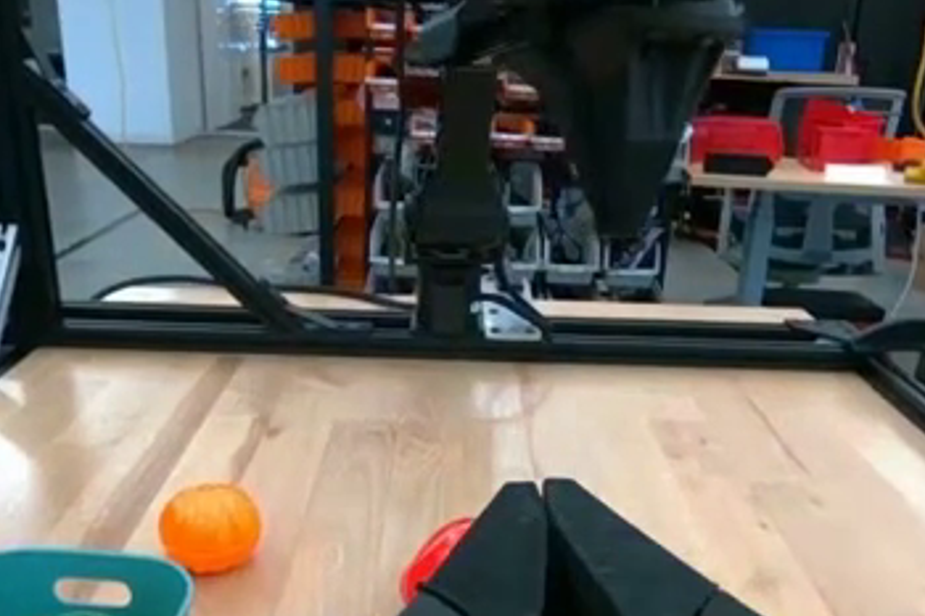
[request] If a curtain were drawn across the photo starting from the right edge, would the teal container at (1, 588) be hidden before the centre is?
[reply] No
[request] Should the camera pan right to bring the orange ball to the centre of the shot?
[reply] No
